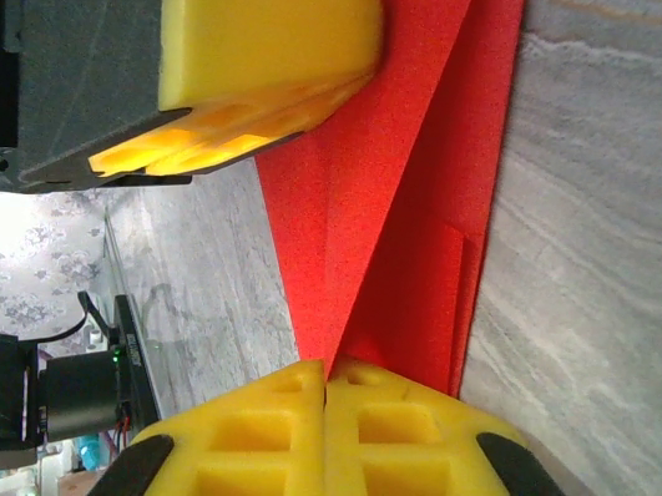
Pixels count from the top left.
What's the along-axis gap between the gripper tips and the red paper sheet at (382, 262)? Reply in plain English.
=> For the fingertips to be even with the red paper sheet at (382, 262), the arm must advance 1 cm.
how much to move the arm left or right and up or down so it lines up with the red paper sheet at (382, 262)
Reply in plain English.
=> The alignment correction needed for the red paper sheet at (382, 262) in the tool frame is 1 cm right and 2 cm up.
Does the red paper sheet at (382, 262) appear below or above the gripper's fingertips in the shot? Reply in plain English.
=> In the shot, the red paper sheet at (382, 262) is above the gripper's fingertips.
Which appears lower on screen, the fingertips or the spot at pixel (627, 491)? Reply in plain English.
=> In the photo, the spot at pixel (627, 491) appears lower than the fingertips.
